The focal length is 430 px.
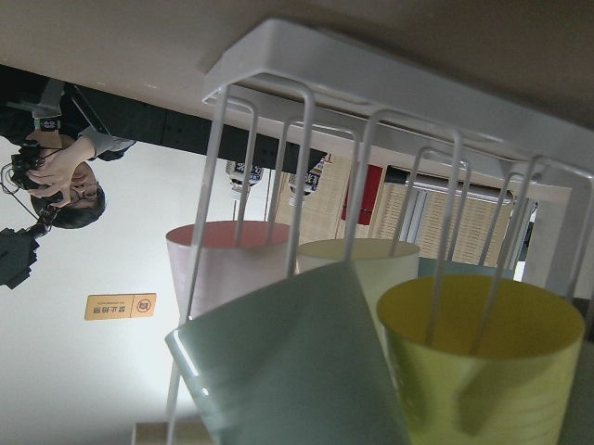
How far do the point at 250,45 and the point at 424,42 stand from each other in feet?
0.166

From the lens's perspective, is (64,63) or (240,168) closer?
(64,63)

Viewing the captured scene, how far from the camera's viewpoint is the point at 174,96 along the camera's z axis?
38.0cm

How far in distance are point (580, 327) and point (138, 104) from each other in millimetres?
498

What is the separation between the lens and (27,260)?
3.423ft

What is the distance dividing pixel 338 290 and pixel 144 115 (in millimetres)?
461

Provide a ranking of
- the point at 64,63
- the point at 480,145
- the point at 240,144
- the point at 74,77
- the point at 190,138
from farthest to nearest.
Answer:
the point at 240,144 → the point at 190,138 → the point at 74,77 → the point at 64,63 → the point at 480,145

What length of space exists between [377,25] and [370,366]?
100 millimetres

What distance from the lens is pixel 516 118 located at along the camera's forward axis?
0.143m

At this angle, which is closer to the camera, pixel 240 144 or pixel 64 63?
pixel 64 63

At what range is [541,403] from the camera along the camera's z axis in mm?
141

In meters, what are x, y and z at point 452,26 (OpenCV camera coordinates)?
(0.035, -0.045, 0.097)

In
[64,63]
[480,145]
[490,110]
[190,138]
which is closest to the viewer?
[490,110]

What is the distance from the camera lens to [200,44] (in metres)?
0.166

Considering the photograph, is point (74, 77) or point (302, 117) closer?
point (302, 117)

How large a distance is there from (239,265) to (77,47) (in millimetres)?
150

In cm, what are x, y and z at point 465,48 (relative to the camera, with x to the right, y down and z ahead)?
(4.2, -4.5, 10.9)

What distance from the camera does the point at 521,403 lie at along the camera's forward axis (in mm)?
139

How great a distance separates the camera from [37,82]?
1.509 ft

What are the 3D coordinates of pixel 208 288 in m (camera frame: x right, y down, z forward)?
(-0.043, 0.031, 0.210)

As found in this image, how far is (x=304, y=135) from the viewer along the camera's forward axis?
144 mm

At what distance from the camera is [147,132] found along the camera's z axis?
1.743 ft

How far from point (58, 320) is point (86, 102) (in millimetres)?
2368
